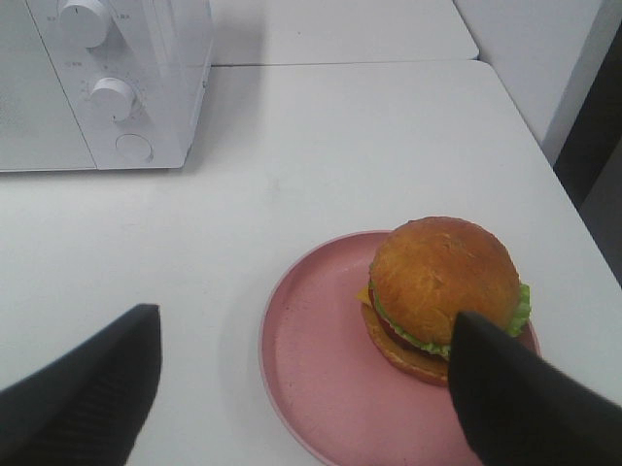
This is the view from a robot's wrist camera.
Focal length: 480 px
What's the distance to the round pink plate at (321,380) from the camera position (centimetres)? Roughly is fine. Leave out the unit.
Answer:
37
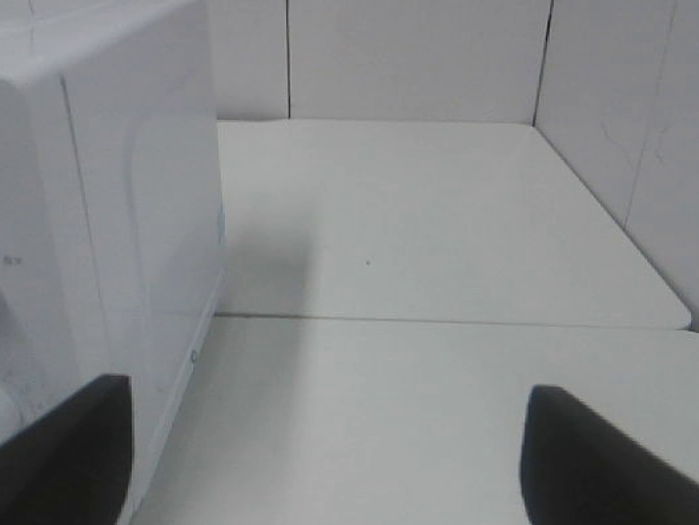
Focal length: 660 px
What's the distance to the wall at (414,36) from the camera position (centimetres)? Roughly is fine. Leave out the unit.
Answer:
92
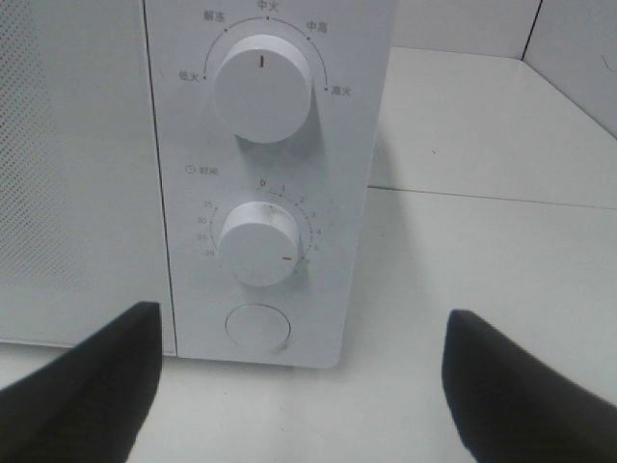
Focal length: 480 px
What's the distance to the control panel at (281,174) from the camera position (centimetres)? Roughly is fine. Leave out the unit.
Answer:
21
